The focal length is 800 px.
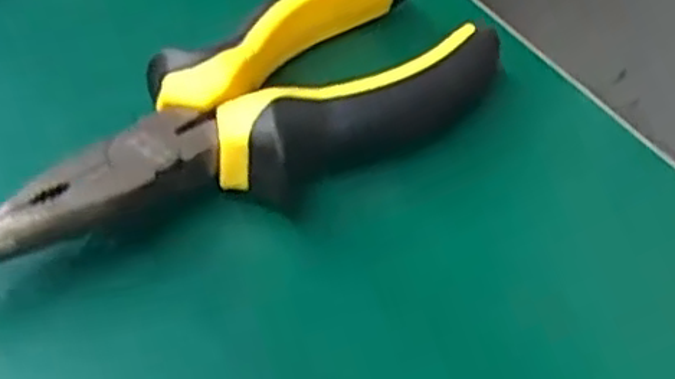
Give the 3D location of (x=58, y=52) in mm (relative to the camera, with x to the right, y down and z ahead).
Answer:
(-247, -120, 703)

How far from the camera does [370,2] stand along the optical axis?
229mm

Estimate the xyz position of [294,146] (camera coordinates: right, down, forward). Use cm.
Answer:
(-1.0, -1.0, 18.0)

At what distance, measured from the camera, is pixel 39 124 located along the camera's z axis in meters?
0.749

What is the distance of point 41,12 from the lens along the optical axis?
26.01 inches

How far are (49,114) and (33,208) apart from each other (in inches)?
25.10

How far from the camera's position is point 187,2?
2.349 ft

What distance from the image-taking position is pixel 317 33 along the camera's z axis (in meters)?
0.225

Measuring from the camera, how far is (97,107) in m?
0.774

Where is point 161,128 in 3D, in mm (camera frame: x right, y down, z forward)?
(-39, -13, 176)

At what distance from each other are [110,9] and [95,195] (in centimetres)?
56.4

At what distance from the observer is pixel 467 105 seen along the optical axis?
0.692ft

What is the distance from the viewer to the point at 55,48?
0.698 m

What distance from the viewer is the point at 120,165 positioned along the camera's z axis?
0.167 meters
